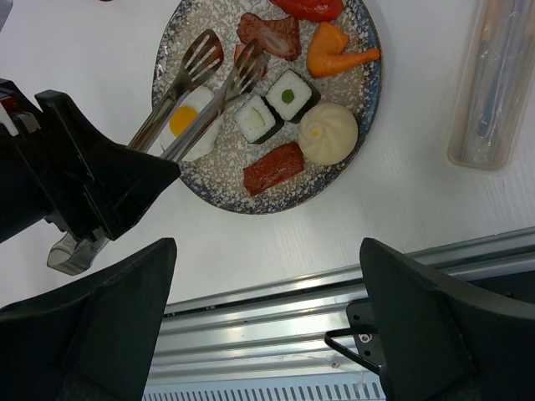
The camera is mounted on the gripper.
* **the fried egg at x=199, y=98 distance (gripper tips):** 29 centimeters
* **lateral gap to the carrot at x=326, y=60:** Right 6 centimeters
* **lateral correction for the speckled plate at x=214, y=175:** Left
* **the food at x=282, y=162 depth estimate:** 34 centimeters
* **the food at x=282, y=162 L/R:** Right
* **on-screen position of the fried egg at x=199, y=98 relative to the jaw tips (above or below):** Above
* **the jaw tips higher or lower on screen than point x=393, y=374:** Higher
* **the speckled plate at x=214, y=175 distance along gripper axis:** 20 centimeters
